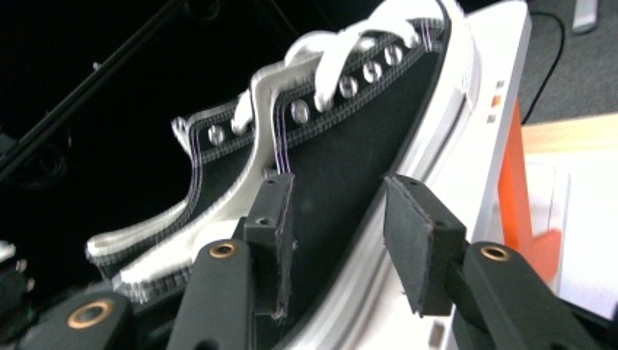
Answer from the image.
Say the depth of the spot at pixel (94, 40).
986 mm or so.

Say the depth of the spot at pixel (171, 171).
1116 mm or so.

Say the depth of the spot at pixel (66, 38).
939 mm or so.

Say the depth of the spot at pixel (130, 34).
1059 mm or so.

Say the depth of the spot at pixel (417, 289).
78 mm or so.

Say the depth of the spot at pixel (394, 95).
164 mm or so.

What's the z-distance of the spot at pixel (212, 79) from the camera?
Somewhere near 1240 mm.

